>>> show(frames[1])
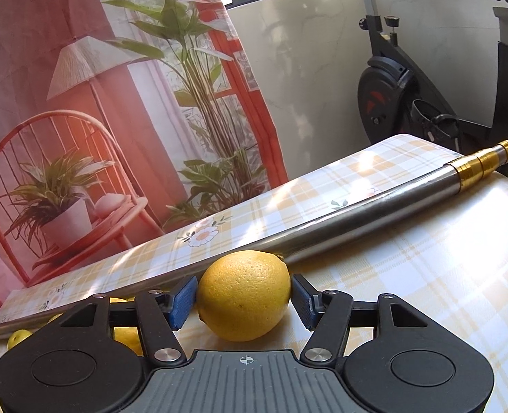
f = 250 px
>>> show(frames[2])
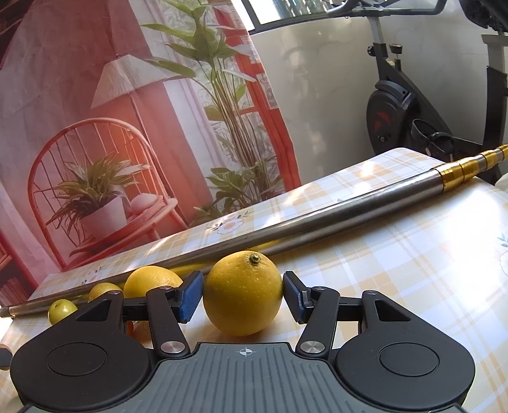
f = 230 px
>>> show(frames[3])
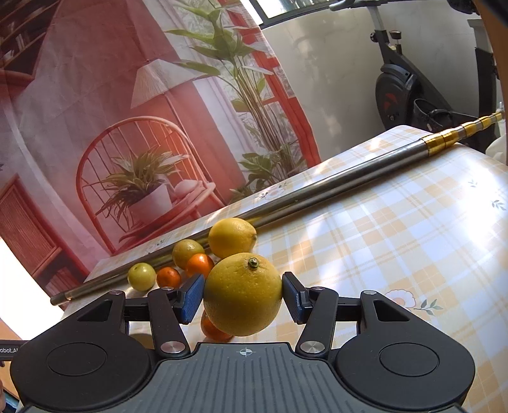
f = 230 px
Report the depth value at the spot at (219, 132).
0.774 meters
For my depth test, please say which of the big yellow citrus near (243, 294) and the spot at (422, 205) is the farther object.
the spot at (422, 205)
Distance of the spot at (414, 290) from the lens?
0.148 meters
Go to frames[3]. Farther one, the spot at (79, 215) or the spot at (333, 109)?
the spot at (333, 109)
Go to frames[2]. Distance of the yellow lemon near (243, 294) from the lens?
0.119 meters
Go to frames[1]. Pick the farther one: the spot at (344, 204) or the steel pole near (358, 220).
the spot at (344, 204)
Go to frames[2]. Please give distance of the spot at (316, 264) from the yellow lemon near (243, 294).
0.100 meters
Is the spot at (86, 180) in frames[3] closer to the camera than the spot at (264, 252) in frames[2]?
no
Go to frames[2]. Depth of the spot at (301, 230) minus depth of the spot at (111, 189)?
-0.369 meters
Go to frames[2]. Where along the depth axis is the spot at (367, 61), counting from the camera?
0.945 meters
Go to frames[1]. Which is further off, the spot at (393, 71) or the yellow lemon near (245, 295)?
the spot at (393, 71)
